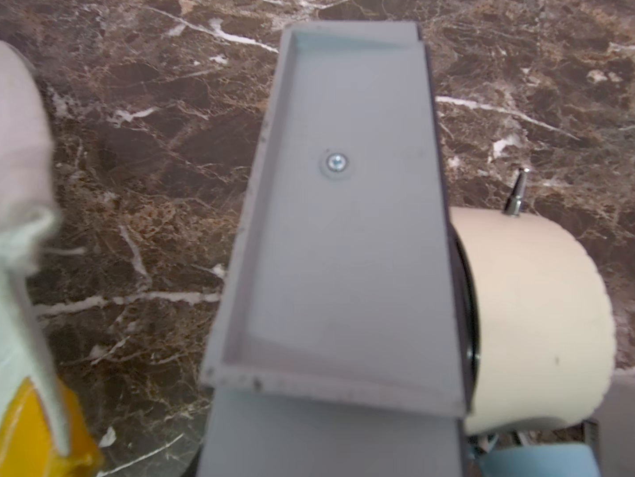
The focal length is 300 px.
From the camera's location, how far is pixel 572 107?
0.219m

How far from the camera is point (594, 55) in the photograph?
0.235 metres

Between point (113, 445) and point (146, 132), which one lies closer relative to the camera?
point (113, 445)

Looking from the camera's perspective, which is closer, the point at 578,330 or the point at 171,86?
the point at 578,330

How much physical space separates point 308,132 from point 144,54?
0.211 metres

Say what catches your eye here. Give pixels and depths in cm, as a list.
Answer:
- cream alarm clock [536, 321]: 9.2 cm

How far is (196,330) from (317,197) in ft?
0.432

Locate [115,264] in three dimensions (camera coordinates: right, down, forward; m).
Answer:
(-0.116, 0.014, 0.172)

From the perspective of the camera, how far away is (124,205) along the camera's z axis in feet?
0.596

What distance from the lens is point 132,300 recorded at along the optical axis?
0.167 m

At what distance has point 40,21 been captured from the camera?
0.216 meters

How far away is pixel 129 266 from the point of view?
0.565ft

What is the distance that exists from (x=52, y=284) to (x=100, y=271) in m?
0.025

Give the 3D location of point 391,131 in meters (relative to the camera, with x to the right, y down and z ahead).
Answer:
(0.018, -0.025, 0.074)

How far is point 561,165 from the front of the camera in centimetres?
20.5

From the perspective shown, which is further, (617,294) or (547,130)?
(547,130)

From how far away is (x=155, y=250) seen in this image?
6.90 inches

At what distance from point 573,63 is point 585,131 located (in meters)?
0.059
